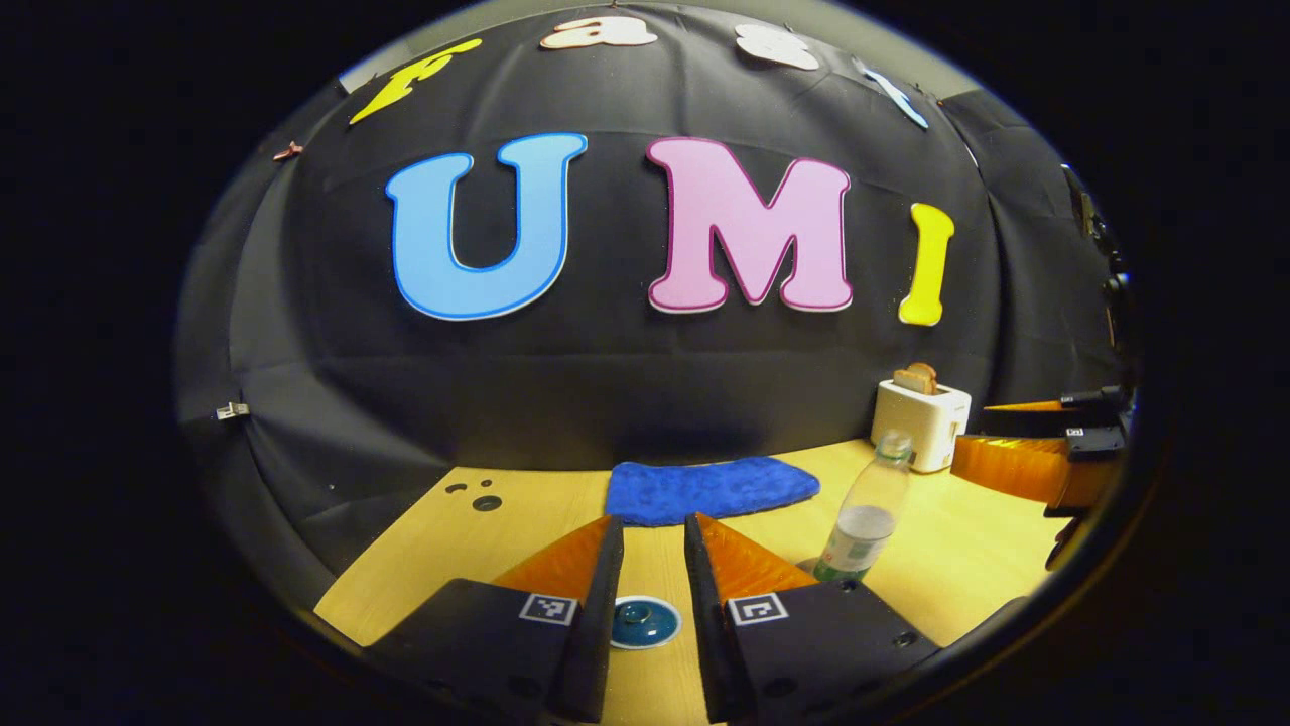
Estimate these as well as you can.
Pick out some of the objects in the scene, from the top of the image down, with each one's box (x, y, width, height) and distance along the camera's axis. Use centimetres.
- blue letter U: [386, 133, 202, 188], 37.2 cm
- pink letter M: [647, 137, 205, 176], 38.1 cm
- clear plastic bottle: [812, 430, 100, 151], 17.9 cm
- blue cloth: [606, 457, 214, 69], 48.5 cm

